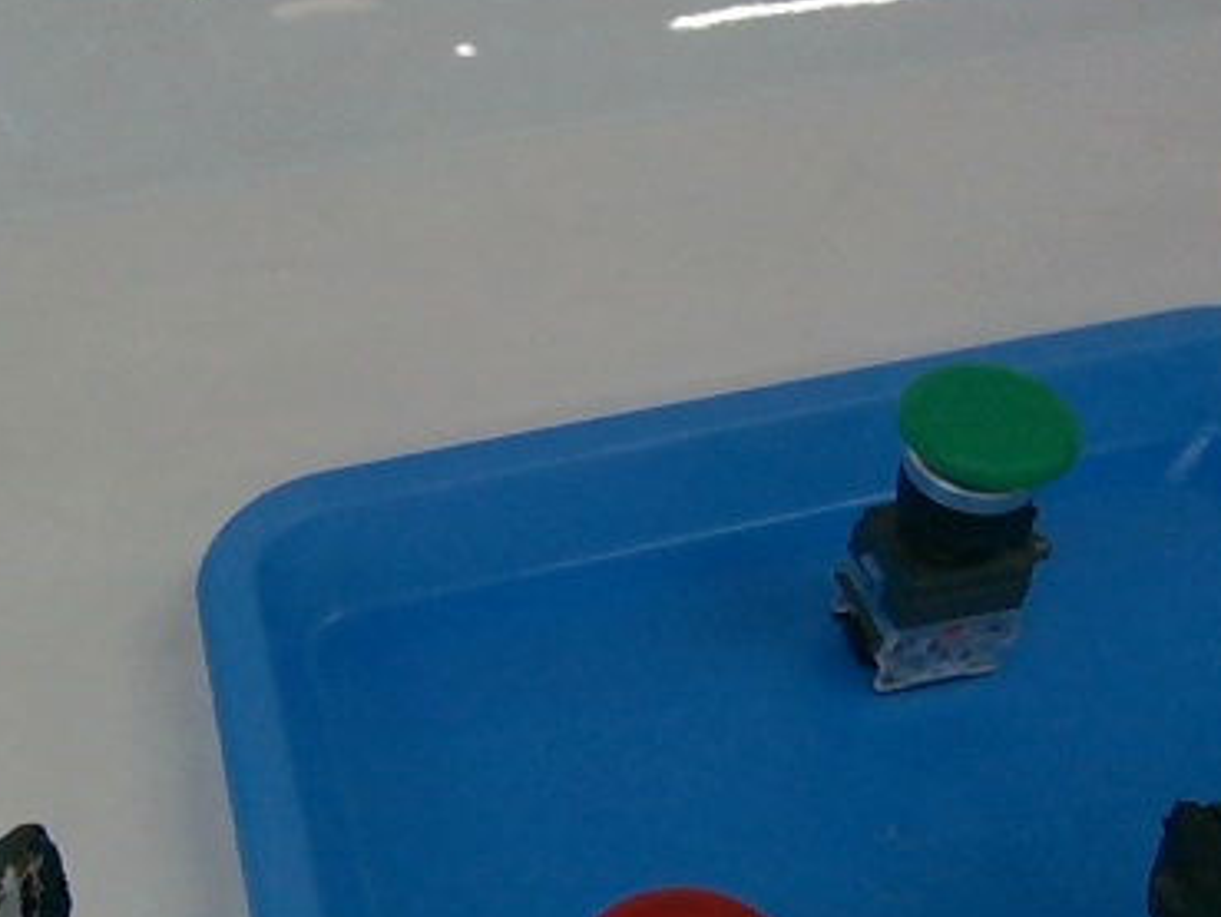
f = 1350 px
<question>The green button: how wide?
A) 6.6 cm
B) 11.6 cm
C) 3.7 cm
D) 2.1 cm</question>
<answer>C)</answer>
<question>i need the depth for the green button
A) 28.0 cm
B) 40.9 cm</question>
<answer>A)</answer>
